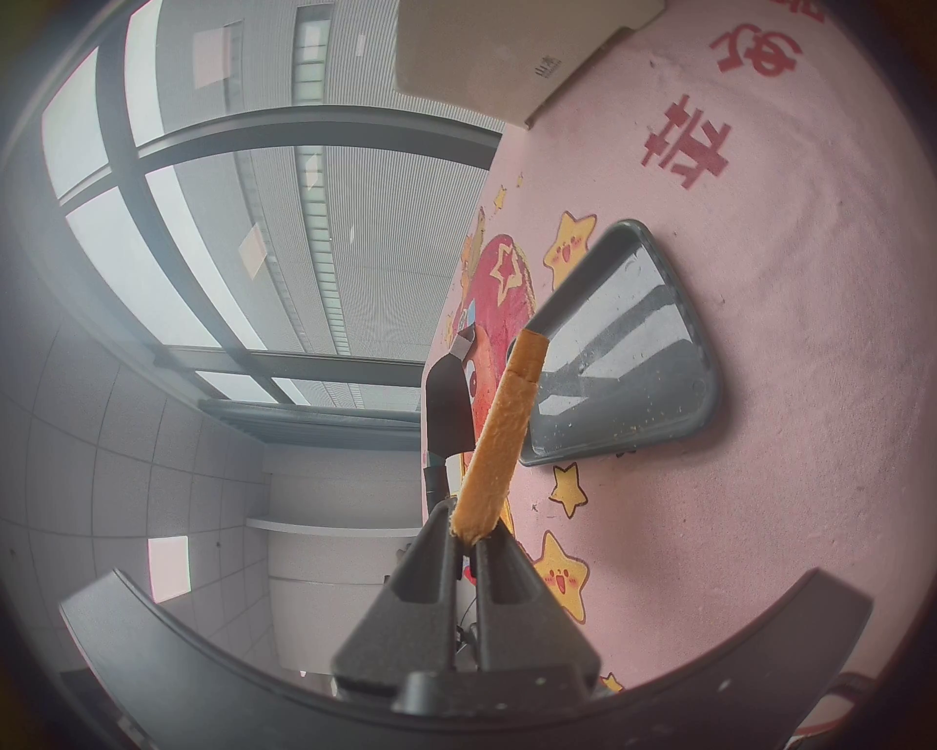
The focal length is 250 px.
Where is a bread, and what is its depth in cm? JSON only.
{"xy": [486, 483], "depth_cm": 6.7}
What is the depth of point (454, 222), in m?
0.779
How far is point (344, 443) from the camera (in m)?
3.010
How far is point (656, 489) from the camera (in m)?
0.094
